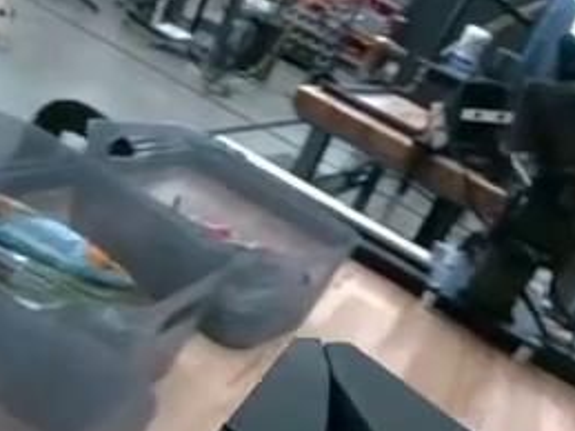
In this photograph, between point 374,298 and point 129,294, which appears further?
point 374,298

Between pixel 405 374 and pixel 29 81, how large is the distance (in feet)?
12.367

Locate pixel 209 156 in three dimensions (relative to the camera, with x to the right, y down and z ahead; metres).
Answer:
(-0.080, -0.059, 0.737)

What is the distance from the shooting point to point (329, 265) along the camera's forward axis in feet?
1.796

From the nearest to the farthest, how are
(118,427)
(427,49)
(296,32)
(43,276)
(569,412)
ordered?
(118,427), (43,276), (569,412), (427,49), (296,32)

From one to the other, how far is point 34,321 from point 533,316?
586mm

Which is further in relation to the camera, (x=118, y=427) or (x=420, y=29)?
(x=420, y=29)

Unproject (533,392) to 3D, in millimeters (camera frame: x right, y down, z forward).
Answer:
(229, 165, 666)

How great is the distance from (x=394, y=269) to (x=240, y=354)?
32.4cm

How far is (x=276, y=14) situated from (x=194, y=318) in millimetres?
4800

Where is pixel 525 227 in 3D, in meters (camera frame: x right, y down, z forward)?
(0.233, 0.013, 0.715)

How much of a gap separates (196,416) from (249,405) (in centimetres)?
34.7

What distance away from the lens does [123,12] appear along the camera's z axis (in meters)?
5.331

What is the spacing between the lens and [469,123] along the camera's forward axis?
62.8 centimetres

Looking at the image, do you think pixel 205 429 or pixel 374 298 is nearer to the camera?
pixel 205 429

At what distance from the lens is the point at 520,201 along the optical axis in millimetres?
714

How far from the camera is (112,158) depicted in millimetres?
591

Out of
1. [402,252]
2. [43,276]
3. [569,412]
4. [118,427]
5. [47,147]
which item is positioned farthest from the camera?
[402,252]

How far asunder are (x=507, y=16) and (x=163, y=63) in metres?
2.675

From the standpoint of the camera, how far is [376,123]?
1989 mm

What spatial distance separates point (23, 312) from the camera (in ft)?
1.040

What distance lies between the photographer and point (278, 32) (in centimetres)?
501.1

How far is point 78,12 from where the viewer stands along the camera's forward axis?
5399 mm
